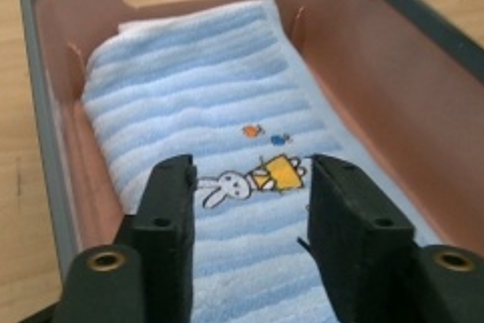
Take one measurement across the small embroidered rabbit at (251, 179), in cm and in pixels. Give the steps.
Physical size ≈ 5.1 cm
Endpoints: (212, 189), (302, 168)
Size in pixels = √((302 - 212)² + (189 - 168)²) = 92 px
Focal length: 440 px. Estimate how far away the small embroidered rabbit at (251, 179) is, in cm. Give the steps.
Distance = focal length · physical size / size in pixels = 440 · 5.1 / 92 = 24.4 cm
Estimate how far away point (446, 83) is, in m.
0.21
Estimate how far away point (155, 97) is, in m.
0.26
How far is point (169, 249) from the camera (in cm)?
7.4
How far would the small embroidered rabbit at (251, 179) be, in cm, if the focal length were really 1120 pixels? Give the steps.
Distance = focal length · physical size / size in pixels = 1120 · 5.1 / 92 = 62.1 cm
